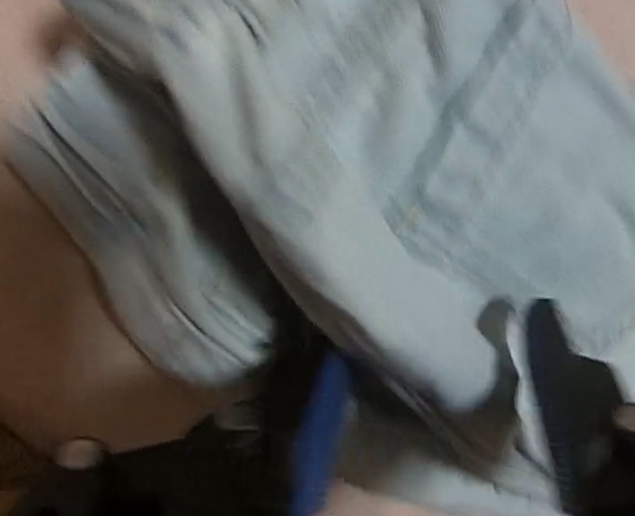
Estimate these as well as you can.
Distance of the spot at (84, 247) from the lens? 4.3 inches
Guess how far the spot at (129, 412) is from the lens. 4.3 inches
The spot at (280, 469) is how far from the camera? 2.8 inches
